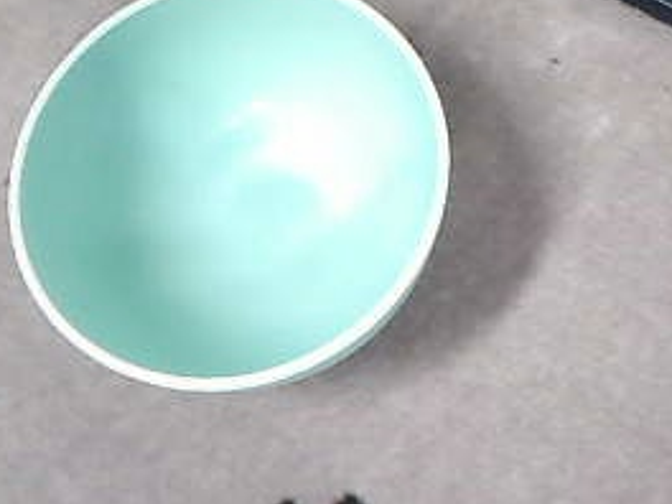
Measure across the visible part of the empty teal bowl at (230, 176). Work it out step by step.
Physical span ≈ 11.9 cm
Edges: (11, 182), (446, 182)
Span in the image = 446 - 11 = 435 px
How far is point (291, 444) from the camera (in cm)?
33.5
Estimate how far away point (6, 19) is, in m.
0.40
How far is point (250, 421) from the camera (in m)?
0.34
